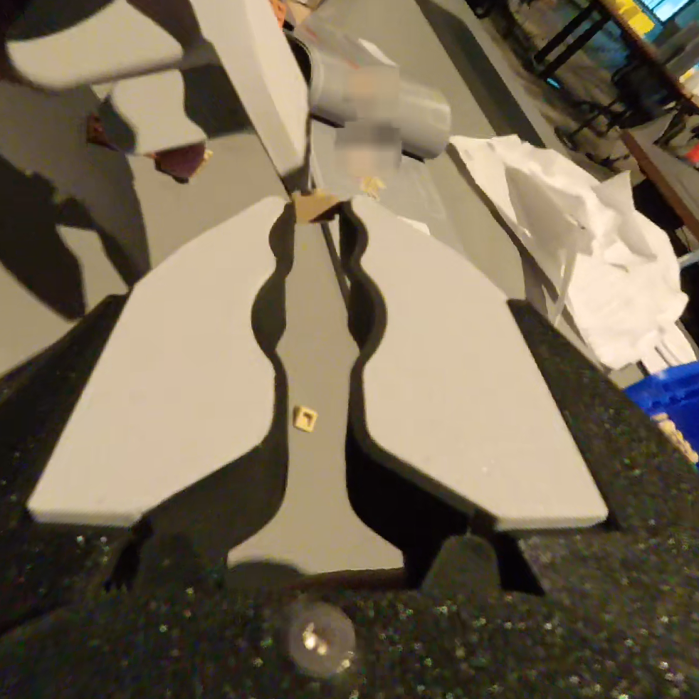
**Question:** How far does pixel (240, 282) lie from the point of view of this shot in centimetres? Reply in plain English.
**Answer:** Measured from the camera, pixel (240, 282) is 9.7 centimetres away.

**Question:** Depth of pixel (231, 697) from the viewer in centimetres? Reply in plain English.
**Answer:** In this image, the depth of pixel (231, 697) is roughly 5.2 centimetres.

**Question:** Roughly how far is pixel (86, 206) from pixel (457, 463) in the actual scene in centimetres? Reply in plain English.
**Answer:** The 3D distance between pixel (86, 206) and pixel (457, 463) comes to 19.5 centimetres.

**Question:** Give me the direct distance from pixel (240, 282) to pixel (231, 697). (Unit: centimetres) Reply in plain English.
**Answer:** The straight-line distance between pixel (240, 282) and pixel (231, 697) is 6.0 centimetres.

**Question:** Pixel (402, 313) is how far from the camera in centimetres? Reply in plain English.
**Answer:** The range from the camera to pixel (402, 313) is 9.3 centimetres.

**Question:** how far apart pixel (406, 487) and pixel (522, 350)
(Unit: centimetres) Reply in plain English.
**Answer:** Between pixel (406, 487) and pixel (522, 350), the distance is 3.0 centimetres.

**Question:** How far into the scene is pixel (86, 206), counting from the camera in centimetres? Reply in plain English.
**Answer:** The camera is separated from pixel (86, 206) by 21.3 centimetres.

